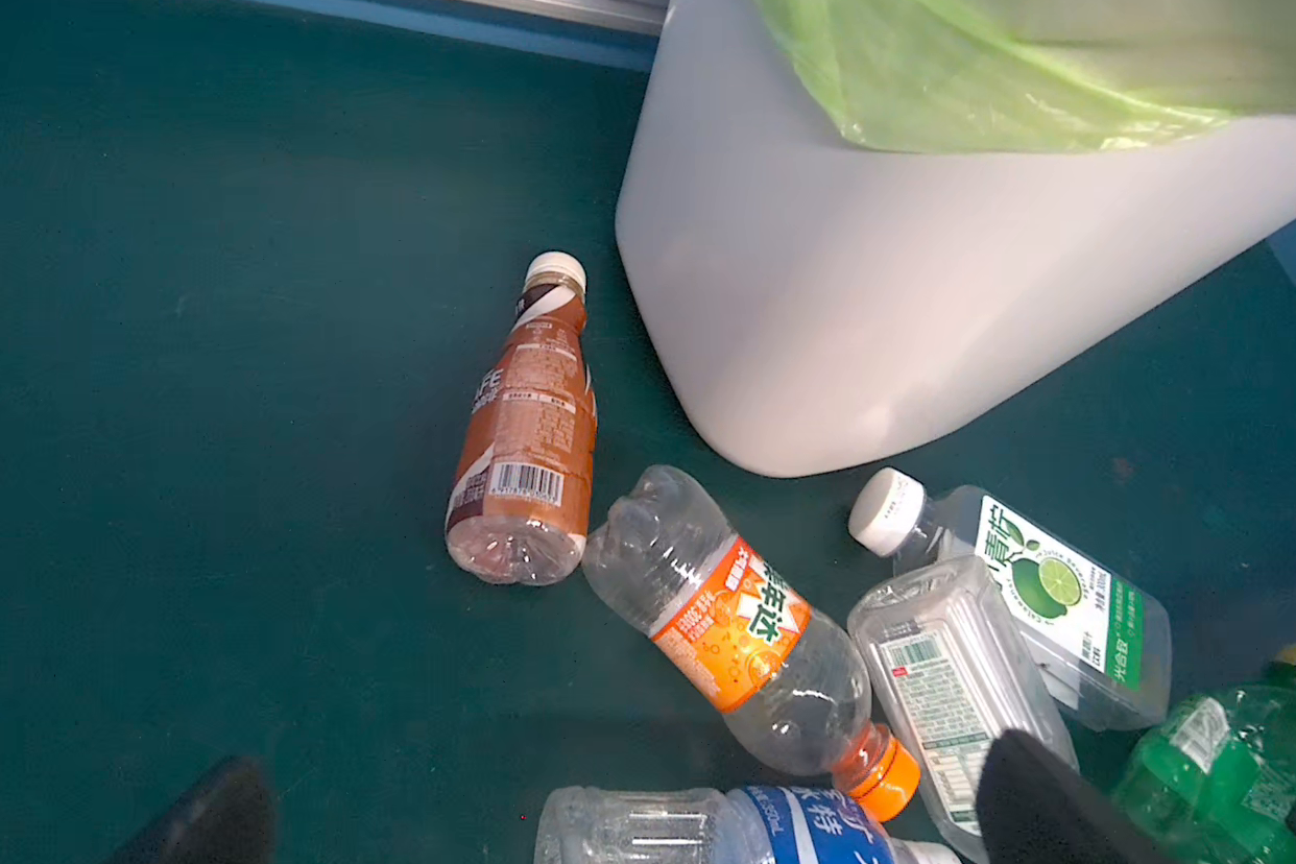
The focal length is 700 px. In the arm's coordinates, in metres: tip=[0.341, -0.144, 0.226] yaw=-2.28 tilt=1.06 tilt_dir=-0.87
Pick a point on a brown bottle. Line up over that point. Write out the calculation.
Brown bottle: pixel (525, 433)
Where the gripper would land: (453, 809)
Gap right in the image: about 0.010 m
Gap up in the image: about 0.118 m
Image right, in the arm's axes = (cos(yaw), sin(yaw)) = (cos(-2.28), sin(-2.28)) = (-0.651, -0.759)
Image up, in the arm's axes = (-sin(yaw), cos(yaw)) = (0.759, -0.651)
Move = gap right * image right + gap up * image up = 0.010 * (-0.651, -0.759) + 0.118 * (0.759, -0.651) = (0.083, -0.084) m
Target = tip + move = (0.341, -0.144) + (0.083, -0.084) = (0.424, -0.228) m
Length of the move = sqrt(0.083^2 + (-0.084)^2) = 0.118 m
Already lined up (within 0.02 m)? 0.118 >= 0.02, so no
